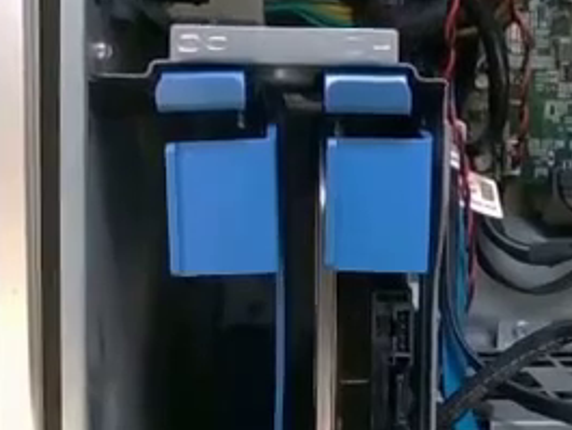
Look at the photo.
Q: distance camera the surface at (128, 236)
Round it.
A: About 19 centimetres from the camera.
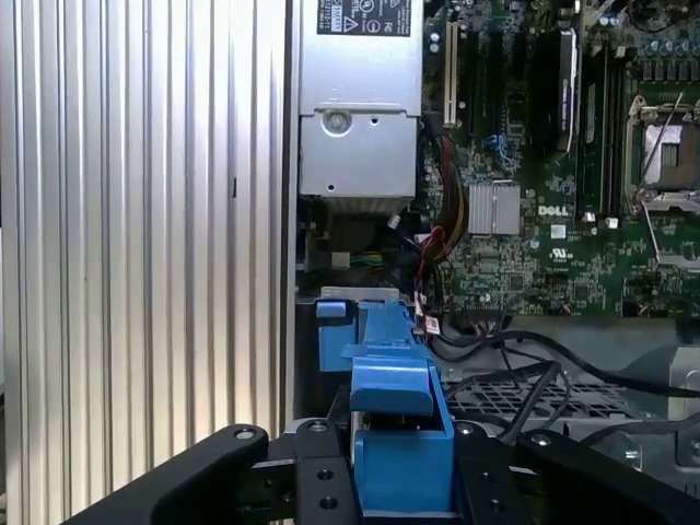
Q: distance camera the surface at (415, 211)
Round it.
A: About 37 centimetres from the camera.
